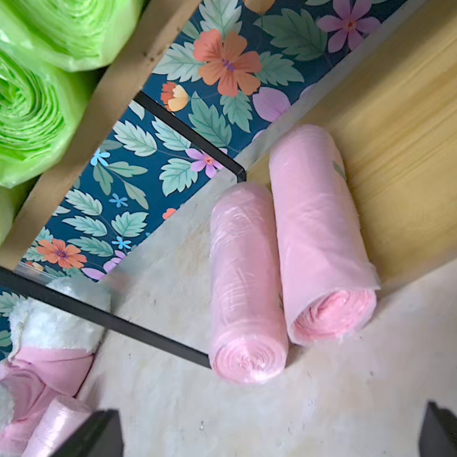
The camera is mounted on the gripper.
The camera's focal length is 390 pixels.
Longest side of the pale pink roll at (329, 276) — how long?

Best guess, 13 cm.

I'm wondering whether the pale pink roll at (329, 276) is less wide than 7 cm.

Yes

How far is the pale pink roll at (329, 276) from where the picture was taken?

Roughly 19 cm.

